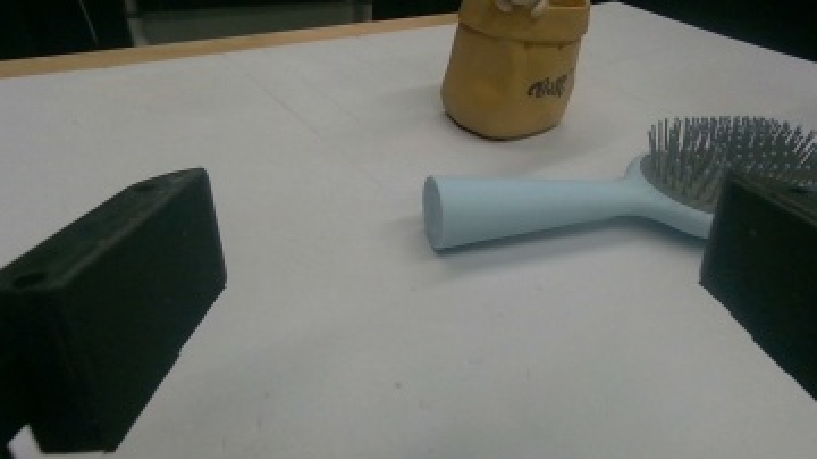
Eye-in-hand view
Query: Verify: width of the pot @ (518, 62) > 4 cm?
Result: yes
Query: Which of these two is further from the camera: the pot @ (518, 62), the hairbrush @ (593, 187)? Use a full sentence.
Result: Between the pot @ (518, 62) and the hairbrush @ (593, 187), the greater distance from the camera belongs to the pot.
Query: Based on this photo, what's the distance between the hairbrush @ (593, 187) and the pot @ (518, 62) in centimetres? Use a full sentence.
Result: The real-world distance between the hairbrush @ (593, 187) and the pot @ (518, 62) is approximately 9.1 cm.
